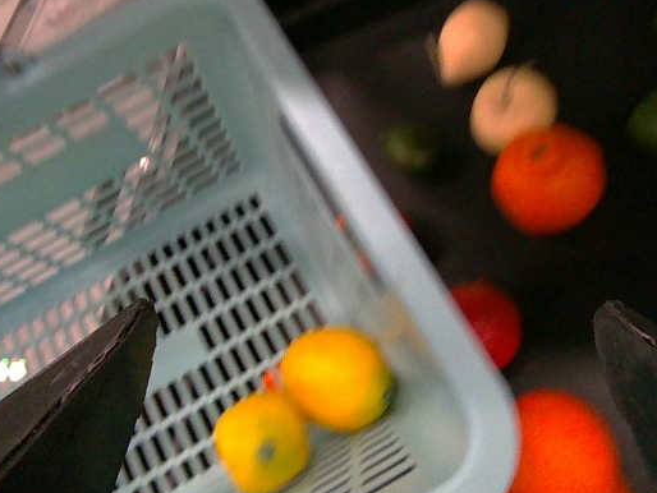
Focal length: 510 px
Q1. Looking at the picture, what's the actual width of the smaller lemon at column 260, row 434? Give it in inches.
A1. 2.1

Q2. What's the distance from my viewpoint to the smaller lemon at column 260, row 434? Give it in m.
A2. 0.305

